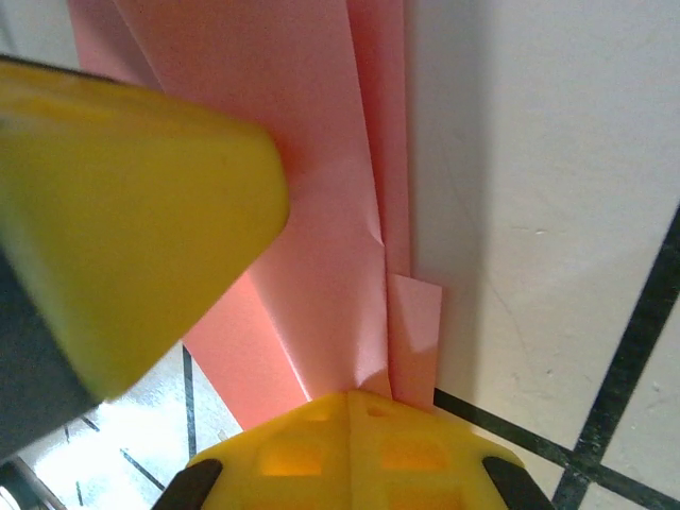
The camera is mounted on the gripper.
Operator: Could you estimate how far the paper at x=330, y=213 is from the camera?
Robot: 7.9 centimetres, roughly.
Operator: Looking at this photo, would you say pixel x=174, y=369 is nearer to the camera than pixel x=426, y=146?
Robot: nope
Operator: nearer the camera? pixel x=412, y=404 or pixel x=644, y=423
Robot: Pixel x=644, y=423 is closer.
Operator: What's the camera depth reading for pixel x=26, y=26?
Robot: Close to 12.4 centimetres.
